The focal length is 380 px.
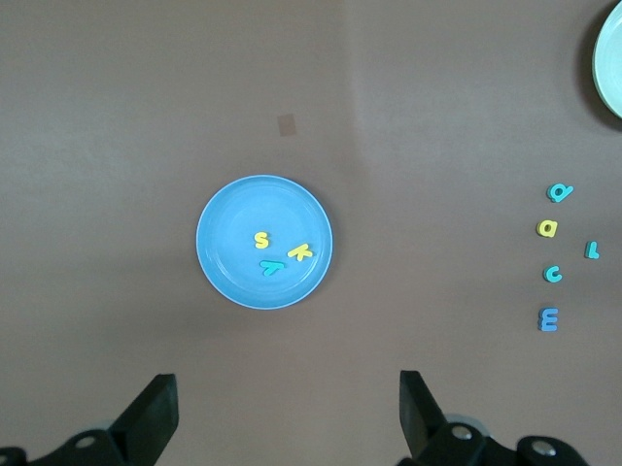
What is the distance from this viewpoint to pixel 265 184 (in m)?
0.546

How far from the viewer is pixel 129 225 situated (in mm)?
567

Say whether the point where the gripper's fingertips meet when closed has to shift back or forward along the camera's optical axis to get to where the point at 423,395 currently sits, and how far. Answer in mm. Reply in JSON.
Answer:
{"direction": "back", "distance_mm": 38}

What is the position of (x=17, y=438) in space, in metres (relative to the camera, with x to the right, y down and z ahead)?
(-0.488, 0.332, 0.618)

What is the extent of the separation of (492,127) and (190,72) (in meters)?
0.442

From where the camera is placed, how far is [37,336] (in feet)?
1.945

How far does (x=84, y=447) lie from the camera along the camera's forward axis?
101 millimetres

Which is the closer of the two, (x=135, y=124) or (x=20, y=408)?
(x=135, y=124)

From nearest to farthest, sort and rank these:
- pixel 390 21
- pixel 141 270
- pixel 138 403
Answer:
pixel 138 403, pixel 390 21, pixel 141 270

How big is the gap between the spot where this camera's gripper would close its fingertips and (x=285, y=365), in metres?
0.459

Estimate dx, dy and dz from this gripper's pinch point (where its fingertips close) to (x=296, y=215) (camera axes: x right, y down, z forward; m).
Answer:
(-0.015, -0.095, 0.392)

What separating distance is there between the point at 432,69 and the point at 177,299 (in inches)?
20.13

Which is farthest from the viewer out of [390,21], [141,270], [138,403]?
[141,270]

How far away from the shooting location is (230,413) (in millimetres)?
611

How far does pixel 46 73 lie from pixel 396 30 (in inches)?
19.79

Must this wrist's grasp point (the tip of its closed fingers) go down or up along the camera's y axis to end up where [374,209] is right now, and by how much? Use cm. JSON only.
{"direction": "up", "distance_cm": 10.4}

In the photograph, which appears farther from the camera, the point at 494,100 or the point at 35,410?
the point at 35,410

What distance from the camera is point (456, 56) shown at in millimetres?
531

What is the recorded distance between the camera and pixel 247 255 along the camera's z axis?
1.858 ft

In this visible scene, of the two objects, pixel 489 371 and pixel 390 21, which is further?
pixel 489 371

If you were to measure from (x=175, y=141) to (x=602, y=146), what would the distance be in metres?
0.626

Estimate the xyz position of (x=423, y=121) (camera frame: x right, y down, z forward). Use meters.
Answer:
(0.158, -0.167, 0.544)

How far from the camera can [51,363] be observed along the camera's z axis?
60.0 cm

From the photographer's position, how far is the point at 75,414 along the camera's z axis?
2.008ft

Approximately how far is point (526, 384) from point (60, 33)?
880 mm

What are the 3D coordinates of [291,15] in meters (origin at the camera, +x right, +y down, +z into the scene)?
(-0.032, -0.311, 0.523)

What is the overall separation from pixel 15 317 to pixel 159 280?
0.242 m
